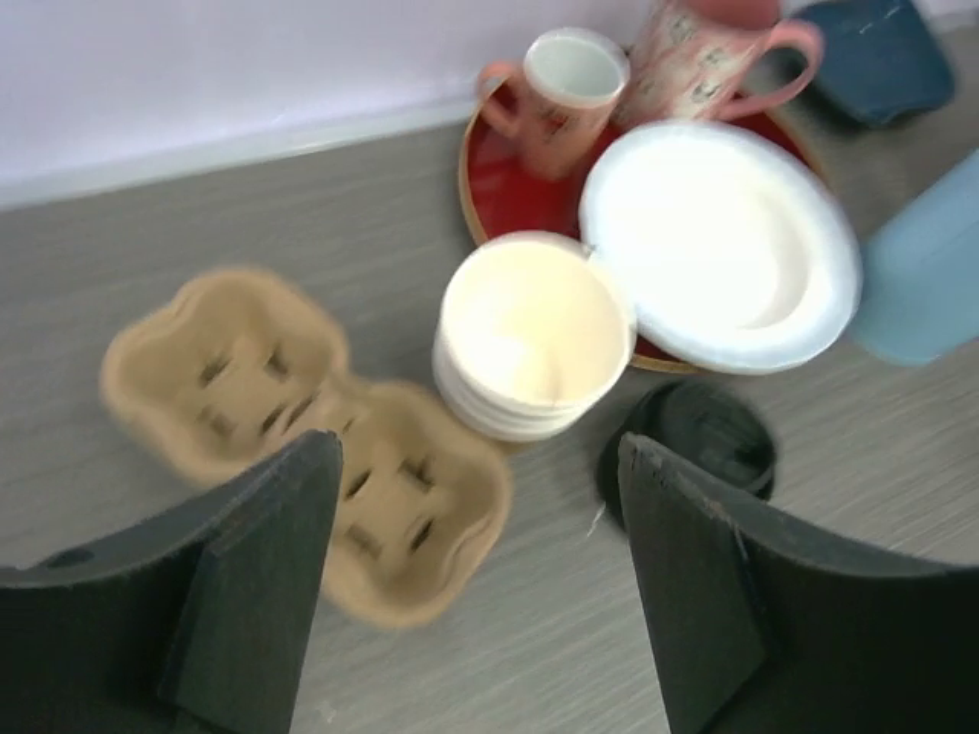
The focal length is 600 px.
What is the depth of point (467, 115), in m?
0.492
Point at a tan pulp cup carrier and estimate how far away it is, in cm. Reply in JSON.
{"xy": [236, 367], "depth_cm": 34.2}
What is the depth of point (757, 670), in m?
0.075
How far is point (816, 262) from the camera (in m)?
0.438
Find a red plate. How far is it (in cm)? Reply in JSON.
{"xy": [505, 199], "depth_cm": 45.7}
